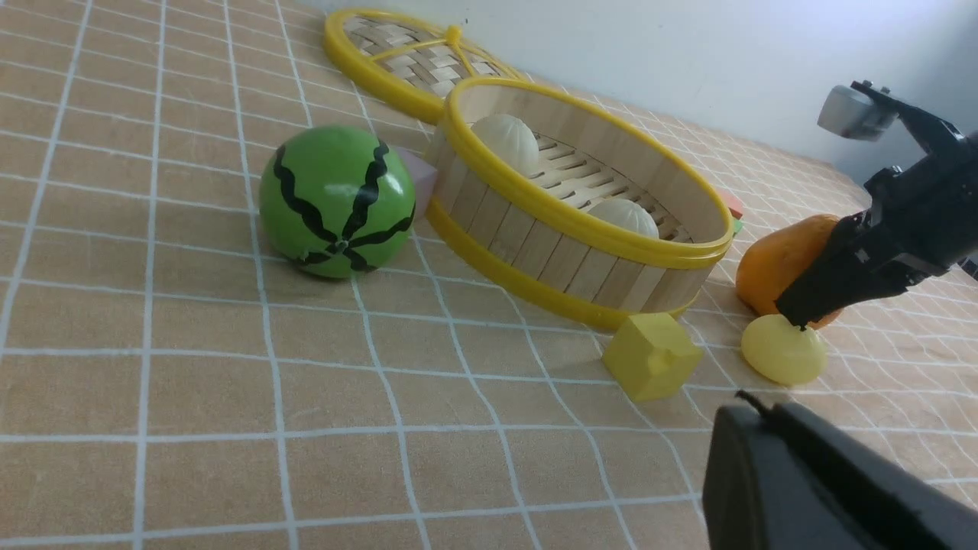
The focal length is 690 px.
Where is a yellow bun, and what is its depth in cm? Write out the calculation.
Pixel: (782, 352)
Opposite edges: (771, 380), (794, 326)
Size in the image = √((794 - 771)² + (380 - 326)²) = 59 px
Real size ≈ 3.9 cm
Depth = focal length × real size / size in the image = 690 × 3.9 / 59 = 45.6 cm
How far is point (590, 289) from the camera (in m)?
0.415
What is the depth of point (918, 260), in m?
0.383
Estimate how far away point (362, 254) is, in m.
0.332
